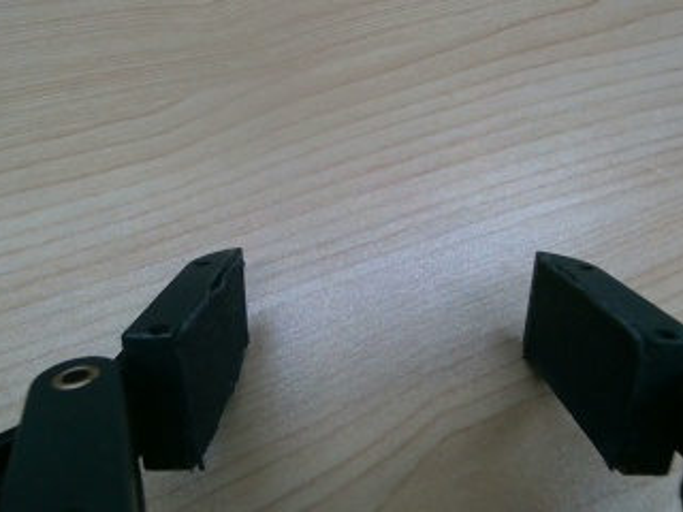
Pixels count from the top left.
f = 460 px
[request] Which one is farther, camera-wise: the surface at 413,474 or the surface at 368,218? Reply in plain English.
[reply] In this photo, of the surface at 413,474 and the surface at 368,218, the more distant one is the surface at 368,218.
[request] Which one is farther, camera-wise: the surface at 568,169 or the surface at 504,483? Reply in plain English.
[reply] In this photo, of the surface at 568,169 and the surface at 504,483, the more distant one is the surface at 568,169.
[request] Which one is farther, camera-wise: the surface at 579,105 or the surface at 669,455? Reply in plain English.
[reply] In this photo, of the surface at 579,105 and the surface at 669,455, the more distant one is the surface at 579,105.
